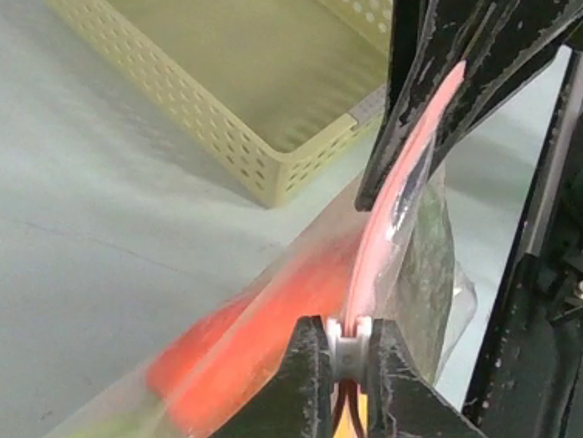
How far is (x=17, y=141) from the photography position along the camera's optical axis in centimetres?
51.1

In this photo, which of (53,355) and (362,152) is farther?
(362,152)

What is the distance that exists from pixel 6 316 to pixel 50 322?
27 millimetres

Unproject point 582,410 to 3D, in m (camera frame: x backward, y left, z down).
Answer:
(-0.447, -0.207, 0.136)

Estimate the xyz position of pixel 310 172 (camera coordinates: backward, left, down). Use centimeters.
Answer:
(-49.4, -1.5, -3.4)

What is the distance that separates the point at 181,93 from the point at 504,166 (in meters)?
0.270

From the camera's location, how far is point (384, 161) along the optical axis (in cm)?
15.6

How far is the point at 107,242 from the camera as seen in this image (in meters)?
0.480

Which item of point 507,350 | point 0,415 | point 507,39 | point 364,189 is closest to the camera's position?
point 507,39

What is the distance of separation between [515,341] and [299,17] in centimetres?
33.5

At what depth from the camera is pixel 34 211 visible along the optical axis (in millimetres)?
486

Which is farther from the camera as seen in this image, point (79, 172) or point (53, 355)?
point (79, 172)

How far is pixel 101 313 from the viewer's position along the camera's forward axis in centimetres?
45.4

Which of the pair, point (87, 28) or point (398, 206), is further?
point (87, 28)

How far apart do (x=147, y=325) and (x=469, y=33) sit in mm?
356

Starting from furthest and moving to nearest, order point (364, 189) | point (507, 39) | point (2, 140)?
point (2, 140) > point (364, 189) > point (507, 39)

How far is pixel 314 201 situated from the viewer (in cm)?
51.4

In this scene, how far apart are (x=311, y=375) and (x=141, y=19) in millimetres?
525

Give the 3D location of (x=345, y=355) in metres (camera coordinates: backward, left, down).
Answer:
(-0.119, -0.010, 0.025)

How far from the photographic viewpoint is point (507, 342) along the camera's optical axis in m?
0.470

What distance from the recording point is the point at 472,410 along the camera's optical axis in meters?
0.453

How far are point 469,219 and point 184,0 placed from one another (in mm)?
307

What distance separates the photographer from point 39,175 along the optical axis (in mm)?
499
